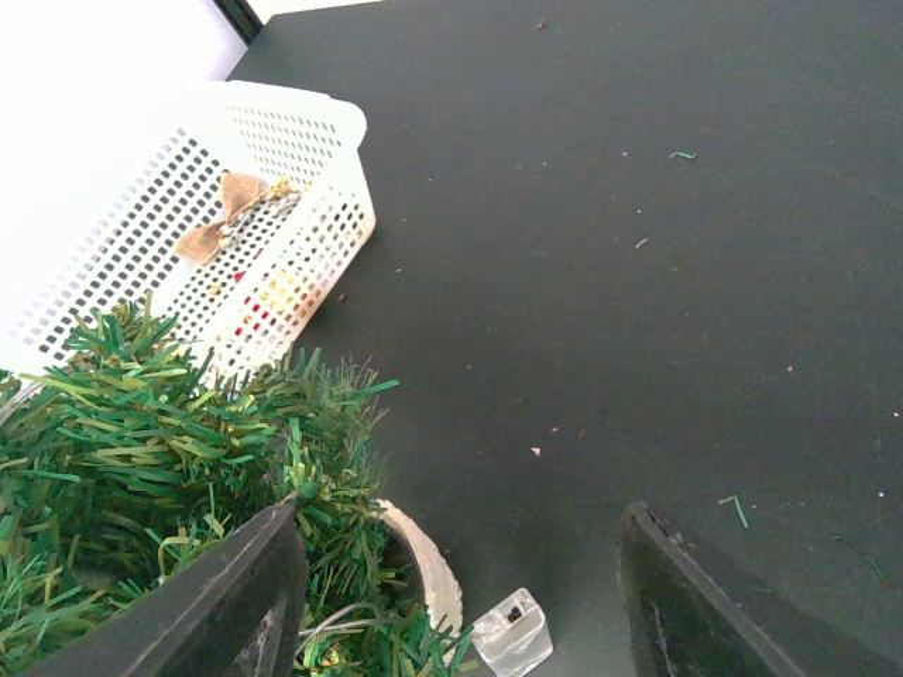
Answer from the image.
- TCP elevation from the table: 241 mm
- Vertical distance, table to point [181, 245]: 30 mm
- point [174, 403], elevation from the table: 230 mm
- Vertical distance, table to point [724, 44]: 0 mm
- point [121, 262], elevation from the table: 58 mm
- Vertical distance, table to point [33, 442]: 248 mm
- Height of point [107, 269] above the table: 63 mm
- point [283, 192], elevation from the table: 18 mm
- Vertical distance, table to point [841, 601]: 0 mm
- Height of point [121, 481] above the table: 233 mm
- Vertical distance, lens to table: 334 mm
